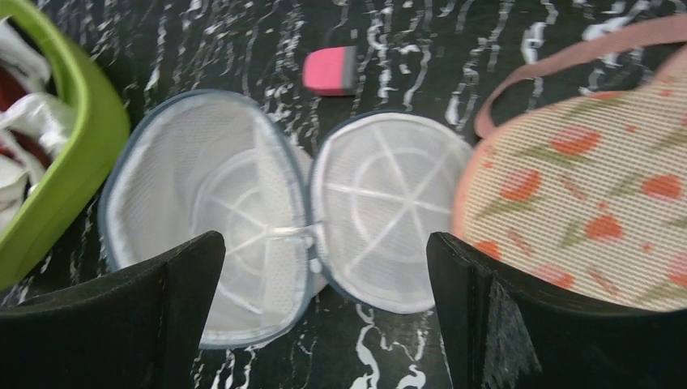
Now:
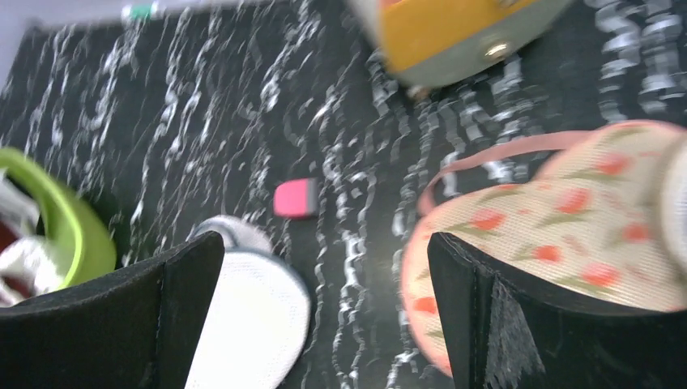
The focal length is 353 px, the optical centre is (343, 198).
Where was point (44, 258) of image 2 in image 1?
[49, 117]
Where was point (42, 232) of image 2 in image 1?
[54, 92]
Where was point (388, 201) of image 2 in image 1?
[443, 82]
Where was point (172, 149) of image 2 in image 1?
[191, 11]
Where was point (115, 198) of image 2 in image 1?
[130, 65]
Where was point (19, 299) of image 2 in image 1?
[31, 161]
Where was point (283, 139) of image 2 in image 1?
[321, 2]
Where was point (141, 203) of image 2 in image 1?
[156, 73]
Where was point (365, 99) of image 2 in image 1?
out of view
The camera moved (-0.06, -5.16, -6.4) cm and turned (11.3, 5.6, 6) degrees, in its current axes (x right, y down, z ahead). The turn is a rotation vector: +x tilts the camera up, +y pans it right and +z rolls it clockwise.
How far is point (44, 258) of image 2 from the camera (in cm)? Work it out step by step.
In image 1: (49, 117)
Lens distortion: small
Without the rotation = (49, 117) rotated by (-11.3, -5.6, -6) degrees = (-12, 219)
Shift in x = -12 - 44 = -56 px
Pixels from centre = -12 - 343 = -355 px
Depth = (focal length * move right - pixels from centre * move ahead) / shift = (353 * (-0.06) - (-355) * (-6.4)) / (-56) = (-21.18 - 2272) / (-56) = -2293.18 / (-56) = 40.9 cm
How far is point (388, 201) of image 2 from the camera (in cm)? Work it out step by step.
In image 1: (443, 82)
Lens distortion: small
Without the rotation = (443, 82) rotated by (-11.3, -5.6, -6) degrees = (395, 150)
Shift in y = 150 - 201 = -51 px
Pixels from centre = 150 - 198 = -48 px
Depth = (focal length * move down - pixels from centre * move ahead) / shift = (353 * (-5.16) - (-48) * (-6.4)) / (-51) = (-1821.48 - 307.2) / (-51) = -2128.68 / (-51) = 41.7 cm
